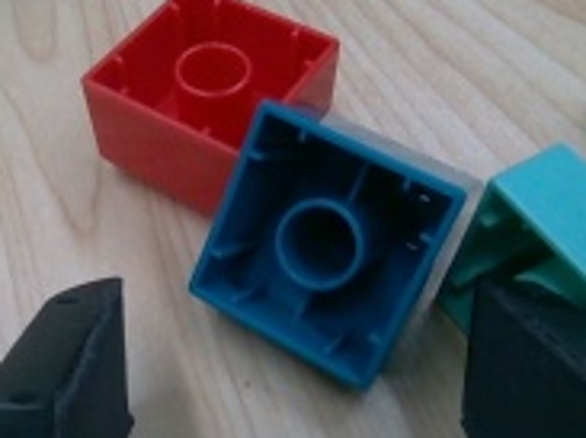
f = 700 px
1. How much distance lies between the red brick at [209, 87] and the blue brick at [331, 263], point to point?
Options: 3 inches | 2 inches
2 inches
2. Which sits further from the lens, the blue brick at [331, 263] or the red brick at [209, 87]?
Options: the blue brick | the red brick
the red brick
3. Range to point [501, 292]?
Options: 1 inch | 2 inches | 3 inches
3 inches
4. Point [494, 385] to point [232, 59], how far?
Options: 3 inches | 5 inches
3 inches
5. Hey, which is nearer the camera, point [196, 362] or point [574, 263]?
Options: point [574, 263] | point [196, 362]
point [574, 263]
